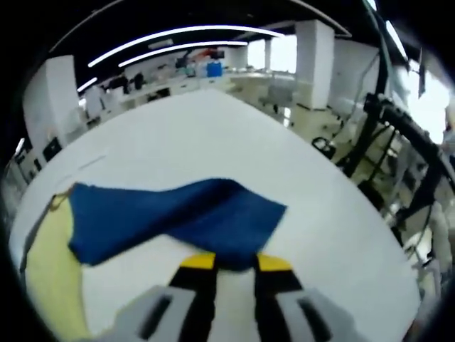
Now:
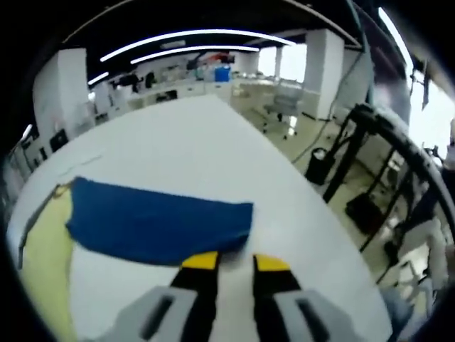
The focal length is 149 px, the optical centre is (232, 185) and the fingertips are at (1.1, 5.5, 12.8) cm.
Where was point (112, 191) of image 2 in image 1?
[116, 195]
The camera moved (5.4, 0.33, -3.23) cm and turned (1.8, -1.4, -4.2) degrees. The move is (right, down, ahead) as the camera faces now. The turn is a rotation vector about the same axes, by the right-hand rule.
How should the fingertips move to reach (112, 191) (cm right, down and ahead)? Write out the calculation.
In image 1: (116, 195)
Lens distortion: too large to triangulate
Estimated depth ≈ 20.8 cm
Right of the camera ≈ -21.9 cm
Down from the camera ≈ 1.1 cm
From the fingertips = (right, down, depth) − fingertips = (-21.9, 1.1, 20.8) − (1.1, 5.5, 12.8) = (-23.0, -4.4, 8.0) cm
Is that point where the fingertips would close? no
